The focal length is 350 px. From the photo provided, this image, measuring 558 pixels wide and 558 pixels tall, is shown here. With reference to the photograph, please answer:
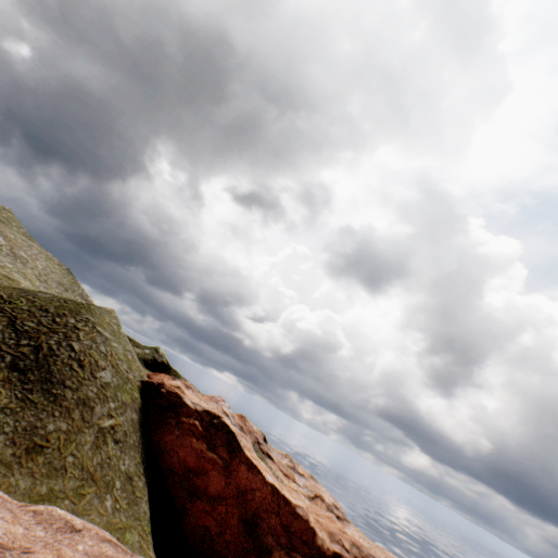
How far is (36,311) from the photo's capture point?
103ft

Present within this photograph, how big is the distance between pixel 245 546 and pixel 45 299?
96.5 feet

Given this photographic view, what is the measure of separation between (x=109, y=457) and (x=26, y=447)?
6.45 metres

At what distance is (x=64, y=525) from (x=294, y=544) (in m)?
23.3

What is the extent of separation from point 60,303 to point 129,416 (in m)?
13.4

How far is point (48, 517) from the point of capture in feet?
60.2

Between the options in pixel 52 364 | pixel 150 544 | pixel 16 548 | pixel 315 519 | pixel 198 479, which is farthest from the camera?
pixel 315 519

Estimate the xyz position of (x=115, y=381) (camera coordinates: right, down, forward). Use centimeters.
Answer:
(-1538, 953, 3214)

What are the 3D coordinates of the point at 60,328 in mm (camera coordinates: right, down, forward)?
(-20433, 4553, 31405)

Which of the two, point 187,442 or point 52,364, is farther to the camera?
point 187,442

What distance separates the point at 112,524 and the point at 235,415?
28.6 metres

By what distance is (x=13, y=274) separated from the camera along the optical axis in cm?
4545

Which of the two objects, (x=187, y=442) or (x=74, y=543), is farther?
(x=187, y=442)

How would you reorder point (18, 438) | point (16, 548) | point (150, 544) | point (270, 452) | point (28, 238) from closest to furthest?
point (16, 548) → point (18, 438) → point (150, 544) → point (270, 452) → point (28, 238)

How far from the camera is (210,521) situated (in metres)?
30.6

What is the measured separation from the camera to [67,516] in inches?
760

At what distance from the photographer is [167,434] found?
33.8m

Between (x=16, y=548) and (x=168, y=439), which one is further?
(x=168, y=439)

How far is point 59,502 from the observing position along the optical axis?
2122cm

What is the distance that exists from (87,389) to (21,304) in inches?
437

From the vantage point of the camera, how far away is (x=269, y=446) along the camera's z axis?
53996mm

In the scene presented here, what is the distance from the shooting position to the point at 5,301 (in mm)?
31382

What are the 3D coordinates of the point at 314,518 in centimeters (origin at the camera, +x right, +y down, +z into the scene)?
(359, 2564, 3913)
